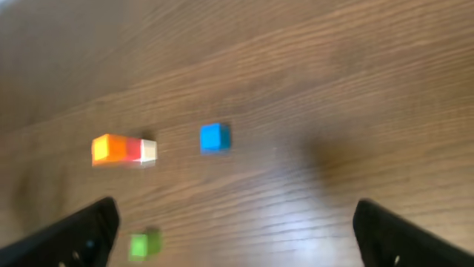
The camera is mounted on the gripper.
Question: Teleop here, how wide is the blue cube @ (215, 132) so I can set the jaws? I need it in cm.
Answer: 3.4 centimeters

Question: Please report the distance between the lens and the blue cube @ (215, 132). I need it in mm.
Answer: 276 millimeters

